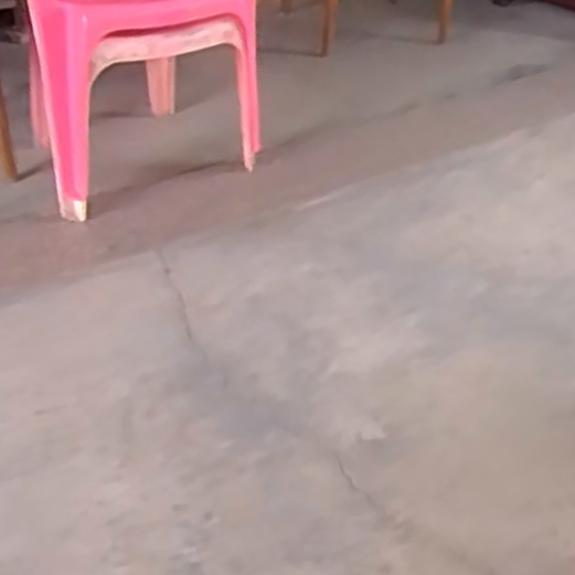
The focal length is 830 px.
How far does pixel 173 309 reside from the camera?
153.2 cm

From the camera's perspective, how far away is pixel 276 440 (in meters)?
1.33

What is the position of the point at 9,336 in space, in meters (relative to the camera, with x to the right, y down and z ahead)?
(-0.468, 0.079, 1.421)

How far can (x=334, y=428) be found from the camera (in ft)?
4.38

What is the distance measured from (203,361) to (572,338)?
64.7cm

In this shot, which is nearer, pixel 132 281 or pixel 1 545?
pixel 1 545

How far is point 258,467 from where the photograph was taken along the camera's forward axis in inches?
50.74

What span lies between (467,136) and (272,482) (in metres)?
1.15

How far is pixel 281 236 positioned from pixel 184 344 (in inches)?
15.19

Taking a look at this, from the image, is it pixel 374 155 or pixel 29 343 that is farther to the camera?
pixel 374 155

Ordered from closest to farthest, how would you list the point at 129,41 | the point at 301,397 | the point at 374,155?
the point at 301,397 < the point at 129,41 < the point at 374,155

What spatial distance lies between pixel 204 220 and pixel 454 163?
0.61 m

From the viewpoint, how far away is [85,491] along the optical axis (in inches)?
48.52

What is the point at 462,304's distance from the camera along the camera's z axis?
5.200 ft

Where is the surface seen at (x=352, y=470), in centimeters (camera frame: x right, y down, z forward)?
(9.7, 26.8, 127.6)

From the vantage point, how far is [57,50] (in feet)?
5.09

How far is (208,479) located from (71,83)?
2.594ft

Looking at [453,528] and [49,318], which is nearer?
[453,528]

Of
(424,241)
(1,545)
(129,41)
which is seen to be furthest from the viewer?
(424,241)

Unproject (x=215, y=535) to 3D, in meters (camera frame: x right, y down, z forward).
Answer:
(-0.099, 0.338, 1.194)

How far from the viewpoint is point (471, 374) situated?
1.45 meters

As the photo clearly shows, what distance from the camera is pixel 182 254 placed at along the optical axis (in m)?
1.66

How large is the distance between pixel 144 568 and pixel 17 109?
116.7 centimetres
